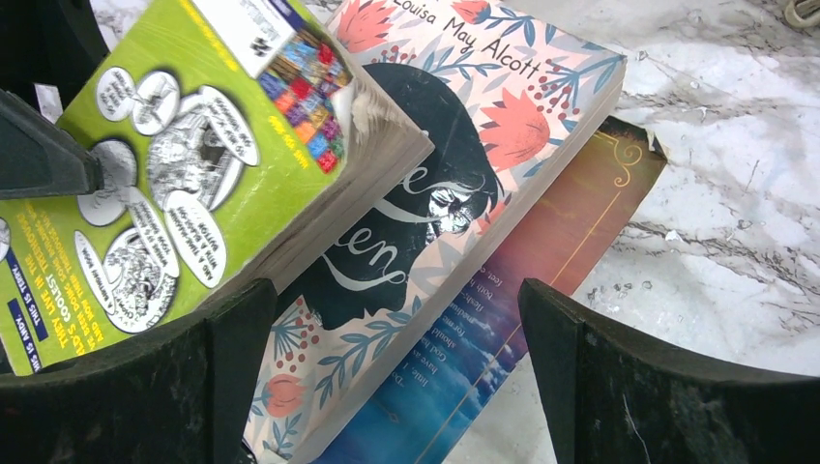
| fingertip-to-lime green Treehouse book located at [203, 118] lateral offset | left by 70 millimetres |
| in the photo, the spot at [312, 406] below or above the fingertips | below |
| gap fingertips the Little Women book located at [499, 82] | 84 millimetres |
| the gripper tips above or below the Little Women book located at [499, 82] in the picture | below |
